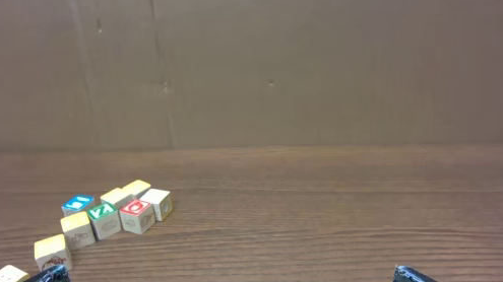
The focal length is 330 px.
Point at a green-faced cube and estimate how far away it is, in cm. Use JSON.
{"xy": [104, 216], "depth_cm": 39.8}
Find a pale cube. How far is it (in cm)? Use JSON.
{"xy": [9, 276], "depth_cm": 31.6}
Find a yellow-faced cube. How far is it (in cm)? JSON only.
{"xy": [52, 251], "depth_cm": 34.4}
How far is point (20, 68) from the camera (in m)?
0.614
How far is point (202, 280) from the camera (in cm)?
33.6
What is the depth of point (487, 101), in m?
0.553
